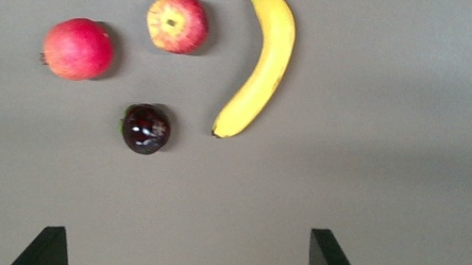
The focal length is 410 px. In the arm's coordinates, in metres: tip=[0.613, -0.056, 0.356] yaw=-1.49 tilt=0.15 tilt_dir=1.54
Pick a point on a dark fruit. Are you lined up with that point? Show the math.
Dark fruit: at (145, 129)
Where the gripper would land: (246, 125)
Offset right in the image ≈ -0.118 m
Offset up in the image ≈ -0.002 m
Image right, in the arm's axes = (cos(yaw), sin(yaw)) = (cos(-1.49), sin(-1.49)) = (0.081, -0.997)
Image up, in the arm's axes = (-sin(yaw), cos(yaw)) = (0.997, 0.081)
Move = offset right × image right + offset up × image up = -0.118 × (0.081, -0.997) + (-0.002) × (0.997, 0.081) = (-0.012, 0.117) m
New position = tip + move = (0.613, -0.056) + (-0.012, 0.117) = (0.601, 0.061) m
Distance to move = √((-0.012)² + 0.117²) = 0.118 m
Lined up (within 0.02 m)? 0.118 ≥ 0.02, so no
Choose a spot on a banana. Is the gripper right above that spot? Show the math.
Banana: at (245, 105)
Where the gripper would land: (246, 125)
Offset right in the image ≈ 0.000 m
Offset up in the image ≈ 0.024 m
Image right, in the arm's axes = (cos(yaw), sin(yaw)) = (cos(-1.49), sin(-1.49)) = (0.081, -0.997)
Image up, in the arm's axes = (-sin(yaw), cos(yaw)) = (0.997, 0.081)
Move = offset right × image right + offset up × image up = 0.000 × (0.081, -0.997) + 0.024 × (0.997, 0.081) = (0.024, 0.002) m
New position = tip + move = (0.613, -0.056) + (0.024, 0.002) = (0.637, -0.054) m
Distance to move = √(0.024² + 0.002²) = 0.024 m
Lined up (within 0.02 m)? 0.024 ≥ 0.02, so no
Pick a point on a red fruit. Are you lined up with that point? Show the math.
Red fruit: at (77, 46)
Where the gripper would land: (246, 125)
Offset right in the image ≈ -0.188 m
Offset up in the image ≈ 0.097 m
Image right, in the arm's axes = (cos(yaw), sin(yaw)) = (cos(-1.49), sin(-1.49)) = (0.081, -0.997)
Image up, in the arm's axes = (-sin(yaw), cos(yaw)) = (0.997, 0.081)
Move = offset right × image right + offset up × image up = -0.188 × (0.081, -0.997) + 0.097 × (0.997, 0.081) = (0.081, 0.195) m
New position = tip + move = (0.613, -0.056) + (0.081, 0.195) = (0.694, 0.139) m
Distance to move = √(0.081² + 0.195²) = 0.211 m
Lined up (within 0.02 m)? 0.211 ≥ 0.02, so no
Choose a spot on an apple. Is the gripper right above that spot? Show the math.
Apple: at (175, 17)
Where the gripper would land: (246, 125)
Offset right in the image ≈ -0.072 m
Offset up in the image ≈ 0.125 m
Image right, in the arm's axes = (cos(yaw), sin(yaw)) = (cos(-1.49), sin(-1.49)) = (0.081, -0.997)
Image up, in the arm's axes = (-sin(yaw), cos(yaw)) = (0.997, 0.081)
Move = offset right × image right + offset up × image up = -0.072 × (0.081, -0.997) + 0.125 × (0.997, 0.081) = (0.119, 0.082) m
New position = tip + move = (0.613, -0.056) + (0.119, 0.082) = (0.732, 0.026) m
Distance to move = √(0.119² + 0.082²) = 0.145 m
Lined up (within 0.02 m)? 0.145 ≥ 0.02, so no
